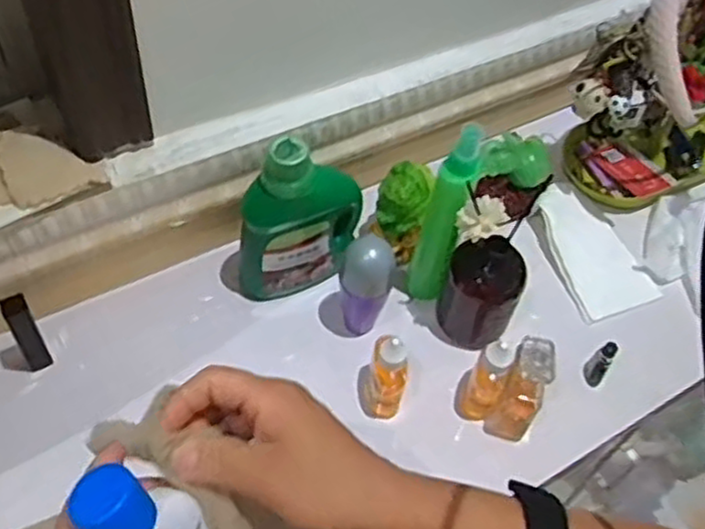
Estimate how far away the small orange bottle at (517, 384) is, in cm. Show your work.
Edges: (546, 339), (501, 439)
Actual span ≈ 8.8 cm
Span in pixels = √((546 − 501)² + (439 − 339)²) = 110 px
Focal length ≈ 730 px
Distance = focal length × actual span / span in pixels = 730 × 8.8 / 110 = 58.4 cm
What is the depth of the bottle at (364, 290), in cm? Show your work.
Edges: (377, 235), (351, 334)
Actual span ≈ 8.9 cm
Span in pixels = √((377 − 351)² + (334 − 235)²) = 102 px
Distance = focal length × actual span / span in pixels = 730 × 8.9 / 102 = 63.7 cm
